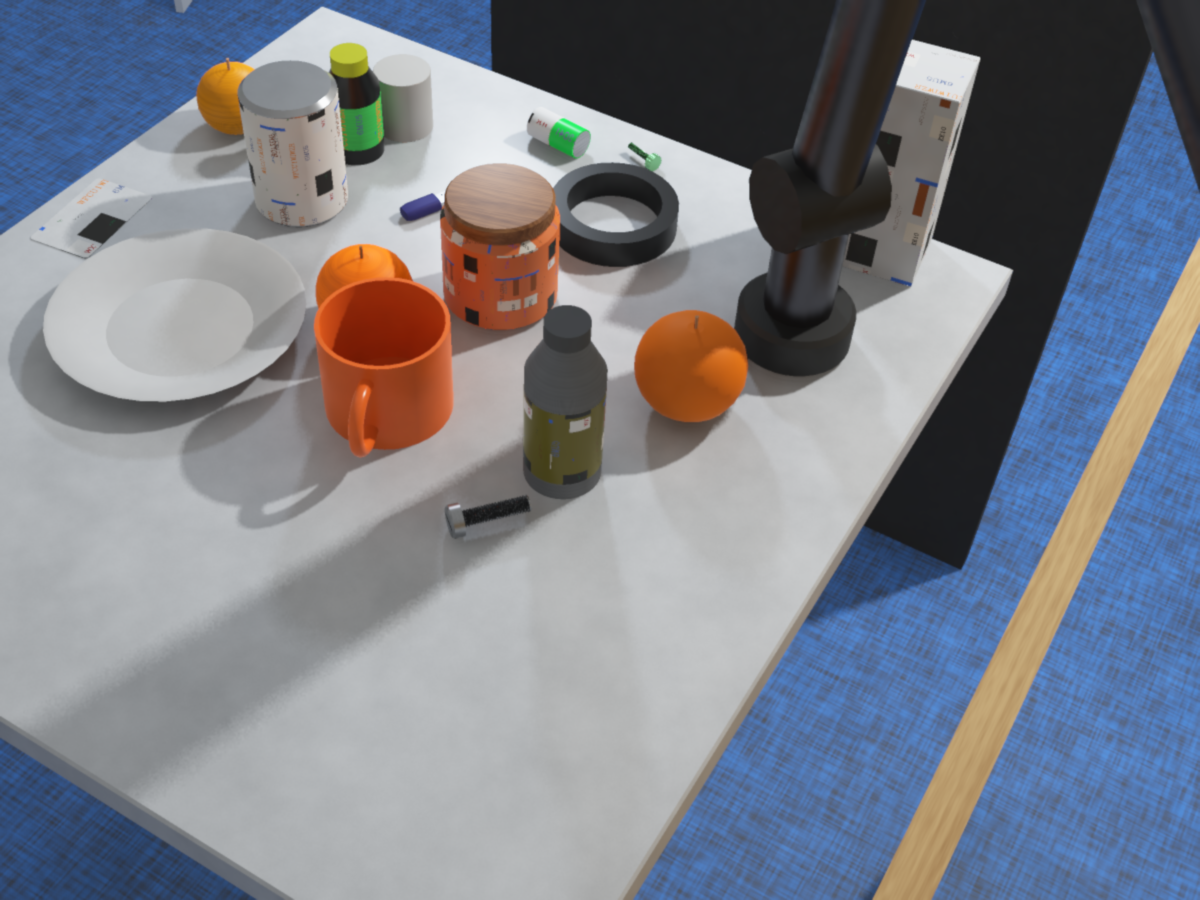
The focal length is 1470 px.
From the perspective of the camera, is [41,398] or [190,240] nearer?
[41,398]

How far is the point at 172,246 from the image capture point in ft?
3.683

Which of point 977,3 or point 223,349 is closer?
point 223,349

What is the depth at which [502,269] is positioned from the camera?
1.046 metres

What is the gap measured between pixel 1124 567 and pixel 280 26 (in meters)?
1.722

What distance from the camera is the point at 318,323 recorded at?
0.981 meters

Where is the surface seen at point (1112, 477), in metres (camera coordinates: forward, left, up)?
(0.738, -0.257, -0.014)

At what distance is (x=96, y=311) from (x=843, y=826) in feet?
3.227

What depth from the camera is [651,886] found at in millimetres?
1565

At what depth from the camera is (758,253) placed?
46.08 inches

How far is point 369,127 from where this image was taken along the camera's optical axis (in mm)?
1203

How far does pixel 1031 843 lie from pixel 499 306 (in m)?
0.941

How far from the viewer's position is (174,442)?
3.307ft

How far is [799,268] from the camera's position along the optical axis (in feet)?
3.355

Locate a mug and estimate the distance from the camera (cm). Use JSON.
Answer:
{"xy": [385, 338], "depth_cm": 105.4}

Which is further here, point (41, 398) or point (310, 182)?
point (310, 182)

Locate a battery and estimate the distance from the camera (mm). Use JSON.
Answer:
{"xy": [558, 132], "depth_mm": 1231}

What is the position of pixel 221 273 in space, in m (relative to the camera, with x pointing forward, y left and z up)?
(1.116, 0.287, 0.134)

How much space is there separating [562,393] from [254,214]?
0.393 metres
